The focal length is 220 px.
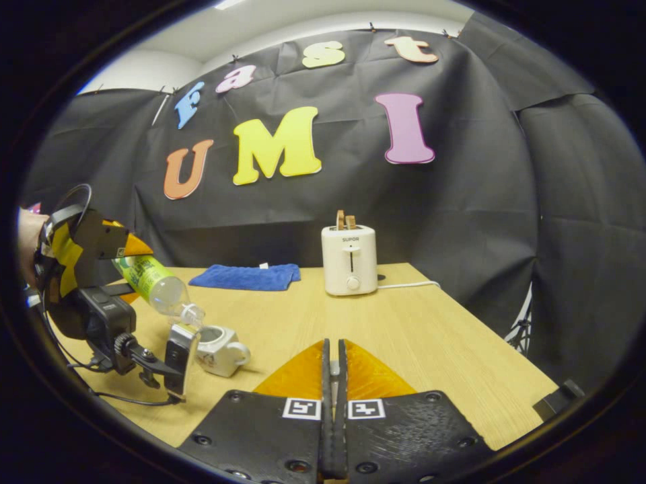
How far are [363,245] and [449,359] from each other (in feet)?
1.075

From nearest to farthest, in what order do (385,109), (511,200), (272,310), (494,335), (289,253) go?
(494,335) → (272,310) → (511,200) → (385,109) → (289,253)

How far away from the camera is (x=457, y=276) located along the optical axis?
656 mm

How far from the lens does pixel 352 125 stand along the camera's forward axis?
0.673 m

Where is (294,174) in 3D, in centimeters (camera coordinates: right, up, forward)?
(-10.3, 27.9, 76.5)

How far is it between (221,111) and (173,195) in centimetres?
54.7

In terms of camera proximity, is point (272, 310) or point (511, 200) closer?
point (272, 310)

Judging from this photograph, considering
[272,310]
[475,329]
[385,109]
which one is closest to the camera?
[475,329]

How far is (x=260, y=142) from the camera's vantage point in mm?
789

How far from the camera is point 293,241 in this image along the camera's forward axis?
31.79 inches

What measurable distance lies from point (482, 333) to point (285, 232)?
2.311 ft

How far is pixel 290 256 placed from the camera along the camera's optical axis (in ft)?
2.708

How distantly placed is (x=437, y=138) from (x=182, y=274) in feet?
3.691

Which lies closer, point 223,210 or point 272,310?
point 272,310

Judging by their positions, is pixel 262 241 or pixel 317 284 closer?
pixel 317 284

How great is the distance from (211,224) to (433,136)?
940 millimetres

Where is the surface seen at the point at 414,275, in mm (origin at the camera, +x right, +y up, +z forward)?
(282, -111, 636)

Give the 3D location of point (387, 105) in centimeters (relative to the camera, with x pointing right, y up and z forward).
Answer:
(21.1, 53.9, 60.4)

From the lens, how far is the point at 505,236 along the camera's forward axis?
1.822 ft

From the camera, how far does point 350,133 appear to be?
26.78 inches

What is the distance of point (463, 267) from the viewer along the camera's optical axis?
0.642m

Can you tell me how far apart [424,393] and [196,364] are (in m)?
0.297

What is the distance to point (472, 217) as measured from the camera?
0.606 metres
